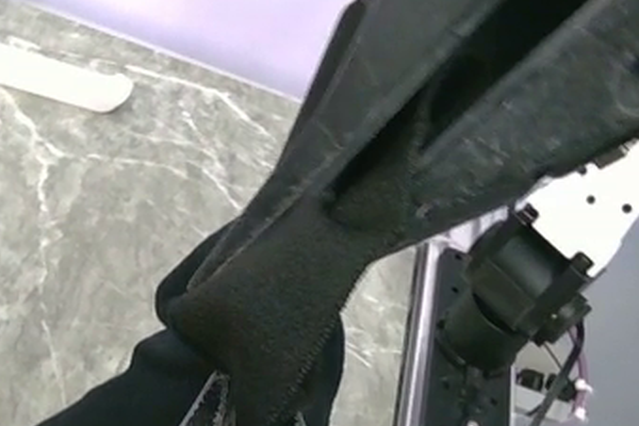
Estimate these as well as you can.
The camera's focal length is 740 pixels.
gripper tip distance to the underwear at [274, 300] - 3.3cm.
